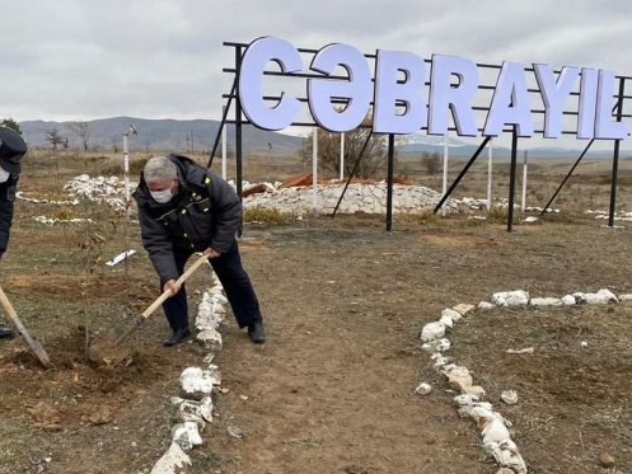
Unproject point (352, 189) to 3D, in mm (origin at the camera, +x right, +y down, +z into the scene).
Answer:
(1003, -1290, 16194)

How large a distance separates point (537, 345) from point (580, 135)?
1040 centimetres

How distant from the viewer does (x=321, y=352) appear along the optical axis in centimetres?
513

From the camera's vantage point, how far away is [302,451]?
349cm

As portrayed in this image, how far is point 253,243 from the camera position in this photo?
10.3 metres

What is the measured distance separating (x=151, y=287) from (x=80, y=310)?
48.8 inches

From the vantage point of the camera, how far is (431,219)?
13.9 metres

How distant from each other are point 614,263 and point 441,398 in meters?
6.48

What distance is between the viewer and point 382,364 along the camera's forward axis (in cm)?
493

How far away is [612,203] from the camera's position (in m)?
14.2

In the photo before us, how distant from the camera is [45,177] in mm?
26679

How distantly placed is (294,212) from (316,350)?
32.3 feet

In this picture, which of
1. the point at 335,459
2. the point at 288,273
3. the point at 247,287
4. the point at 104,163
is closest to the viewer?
the point at 335,459

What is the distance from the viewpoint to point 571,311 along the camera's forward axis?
6314 millimetres

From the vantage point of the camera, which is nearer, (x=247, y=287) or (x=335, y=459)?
(x=335, y=459)

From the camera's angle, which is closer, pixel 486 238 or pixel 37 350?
pixel 37 350

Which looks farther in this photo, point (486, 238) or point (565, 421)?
point (486, 238)

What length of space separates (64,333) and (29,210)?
987 centimetres

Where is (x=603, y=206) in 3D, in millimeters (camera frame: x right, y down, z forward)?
(10727, -1149, 22403)

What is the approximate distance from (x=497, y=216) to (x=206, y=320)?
10.8 m

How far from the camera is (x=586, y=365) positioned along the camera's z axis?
4868 mm

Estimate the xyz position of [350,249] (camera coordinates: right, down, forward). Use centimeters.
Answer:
(57, 21, 993)

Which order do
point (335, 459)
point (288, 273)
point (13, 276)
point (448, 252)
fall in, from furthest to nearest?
point (448, 252), point (288, 273), point (13, 276), point (335, 459)
